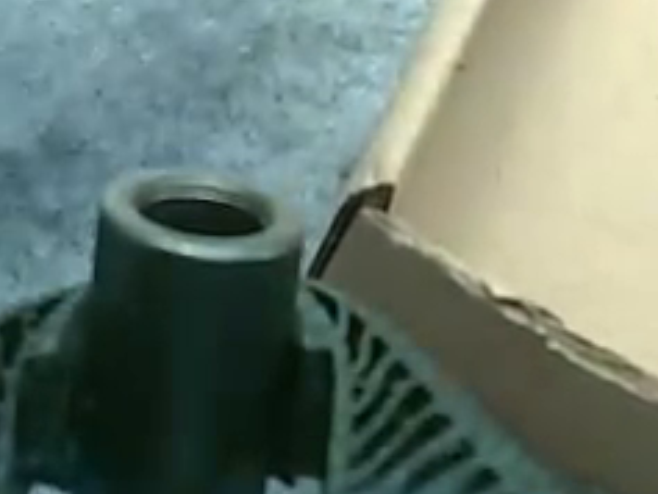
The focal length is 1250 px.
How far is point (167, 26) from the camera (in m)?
0.20
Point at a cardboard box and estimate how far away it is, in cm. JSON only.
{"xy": [634, 428], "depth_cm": 14.4}
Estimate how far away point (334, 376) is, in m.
0.11
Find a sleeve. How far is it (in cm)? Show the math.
Position in the image: (167, 481)
Edges: (69, 366), (292, 414)
Size in pixels = sqrt((292 - 69)**2 + (414 - 366)**2) = 228 px
Real size ~ 2.0 cm
Depth = focal length * real size / size in pixels = 1250 * 2.0 / 228 = 11.0 cm
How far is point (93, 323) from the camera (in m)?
0.11
